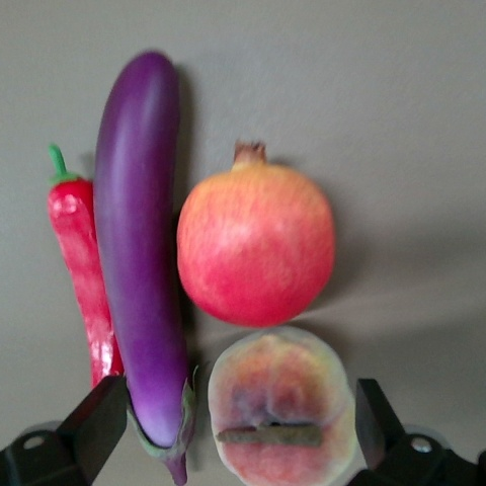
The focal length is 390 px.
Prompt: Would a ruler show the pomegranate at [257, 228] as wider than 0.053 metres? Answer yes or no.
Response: yes

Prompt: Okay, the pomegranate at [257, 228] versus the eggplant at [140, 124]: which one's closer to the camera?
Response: the pomegranate

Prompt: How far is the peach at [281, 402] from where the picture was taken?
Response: about 0.172 metres

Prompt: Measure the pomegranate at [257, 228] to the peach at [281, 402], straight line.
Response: about 0.078 metres

